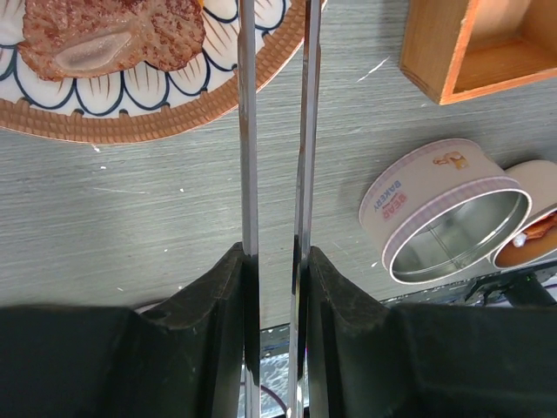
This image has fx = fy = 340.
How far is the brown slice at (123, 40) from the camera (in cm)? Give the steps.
Real size ≈ 7.5 cm
Endpoints: (25, 40), (203, 40)
Size in pixels = 203 - 25 = 178 px
Distance from the camera = focal length × real size / size in pixels = 340 × 7.5 / 178 = 14.3 cm
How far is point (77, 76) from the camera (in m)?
0.153
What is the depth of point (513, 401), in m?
0.030
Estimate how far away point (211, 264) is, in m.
0.338
